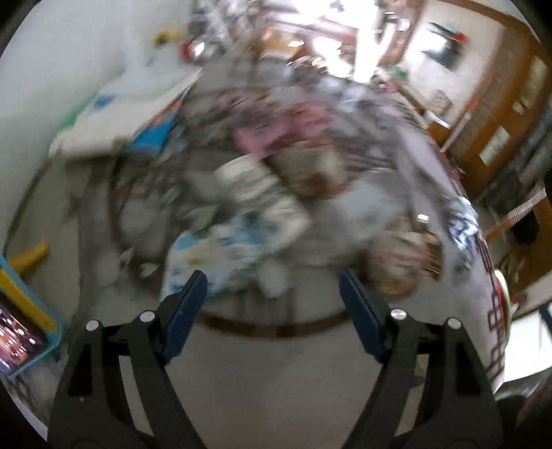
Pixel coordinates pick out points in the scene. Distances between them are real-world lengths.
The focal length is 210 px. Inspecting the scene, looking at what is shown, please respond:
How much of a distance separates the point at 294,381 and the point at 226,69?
0.587 meters

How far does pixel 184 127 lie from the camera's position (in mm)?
275

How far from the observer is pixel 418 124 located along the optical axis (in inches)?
18.43

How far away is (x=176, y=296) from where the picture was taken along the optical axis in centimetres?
8.5

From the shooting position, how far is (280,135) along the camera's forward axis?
218 mm

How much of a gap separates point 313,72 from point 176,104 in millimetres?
411

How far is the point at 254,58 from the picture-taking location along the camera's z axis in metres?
0.501

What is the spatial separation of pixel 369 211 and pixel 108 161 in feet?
1.064

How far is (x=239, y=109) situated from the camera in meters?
0.234

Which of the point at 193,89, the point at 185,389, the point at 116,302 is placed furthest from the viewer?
the point at 193,89

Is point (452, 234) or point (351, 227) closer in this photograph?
point (351, 227)

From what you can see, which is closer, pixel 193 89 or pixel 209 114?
pixel 209 114

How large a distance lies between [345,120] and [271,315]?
35.9cm

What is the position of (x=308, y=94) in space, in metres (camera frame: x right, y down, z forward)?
(0.072, -0.259, 0.393)

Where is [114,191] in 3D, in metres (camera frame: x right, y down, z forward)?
(-0.192, -0.030, 0.199)

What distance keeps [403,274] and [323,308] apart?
7.7cm

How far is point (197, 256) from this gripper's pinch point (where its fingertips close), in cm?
6.1

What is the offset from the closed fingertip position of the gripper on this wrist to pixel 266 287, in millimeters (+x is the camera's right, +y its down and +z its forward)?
(-7, 26, 47)

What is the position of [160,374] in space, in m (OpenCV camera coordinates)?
(-0.034, 0.047, 0.043)

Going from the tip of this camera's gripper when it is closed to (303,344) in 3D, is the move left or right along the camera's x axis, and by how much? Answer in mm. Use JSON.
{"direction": "right", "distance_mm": 25}

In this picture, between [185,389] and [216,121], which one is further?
[216,121]

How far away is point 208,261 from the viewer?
14.8 centimetres

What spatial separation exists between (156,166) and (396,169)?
0.359 meters

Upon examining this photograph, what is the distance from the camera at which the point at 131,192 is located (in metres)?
0.203

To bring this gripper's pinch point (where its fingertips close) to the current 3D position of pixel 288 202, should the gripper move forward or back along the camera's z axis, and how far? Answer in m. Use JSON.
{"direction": "forward", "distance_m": 0.039}

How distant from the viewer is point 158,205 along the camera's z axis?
202 mm

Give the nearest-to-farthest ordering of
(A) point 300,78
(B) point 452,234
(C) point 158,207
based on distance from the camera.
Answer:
(C) point 158,207 < (B) point 452,234 < (A) point 300,78
